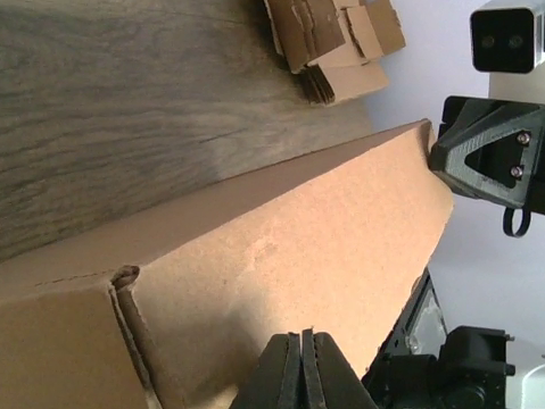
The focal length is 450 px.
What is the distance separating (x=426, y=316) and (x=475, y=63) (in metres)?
0.556

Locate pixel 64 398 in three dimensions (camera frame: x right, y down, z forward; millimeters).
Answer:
(-40, 37, 87)

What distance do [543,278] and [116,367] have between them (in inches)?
32.64

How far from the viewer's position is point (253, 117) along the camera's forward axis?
0.449 m

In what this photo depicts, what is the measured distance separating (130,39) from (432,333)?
67.1 centimetres

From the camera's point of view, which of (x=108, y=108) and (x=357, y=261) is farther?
(x=108, y=108)

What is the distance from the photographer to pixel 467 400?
45.7cm

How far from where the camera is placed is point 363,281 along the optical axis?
14.6 centimetres

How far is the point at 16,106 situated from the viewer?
25.5cm

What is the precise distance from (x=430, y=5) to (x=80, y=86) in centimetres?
59.5

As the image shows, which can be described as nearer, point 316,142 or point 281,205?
point 281,205

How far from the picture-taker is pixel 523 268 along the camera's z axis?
2.450 ft

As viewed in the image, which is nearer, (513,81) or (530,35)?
(530,35)

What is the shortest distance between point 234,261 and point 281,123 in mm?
408

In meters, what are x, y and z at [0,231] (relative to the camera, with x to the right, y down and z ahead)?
(-0.139, 0.014, 0.235)

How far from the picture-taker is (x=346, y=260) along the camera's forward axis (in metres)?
0.141

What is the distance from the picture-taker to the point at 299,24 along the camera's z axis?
0.460m

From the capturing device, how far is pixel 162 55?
360 millimetres

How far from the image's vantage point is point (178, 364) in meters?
0.078

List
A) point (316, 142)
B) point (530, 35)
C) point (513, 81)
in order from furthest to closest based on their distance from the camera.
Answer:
1. point (316, 142)
2. point (513, 81)
3. point (530, 35)

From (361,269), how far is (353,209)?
0.022m

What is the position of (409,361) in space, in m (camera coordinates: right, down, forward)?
(0.164, 0.189, 0.526)

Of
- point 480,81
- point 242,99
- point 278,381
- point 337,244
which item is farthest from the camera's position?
point 480,81
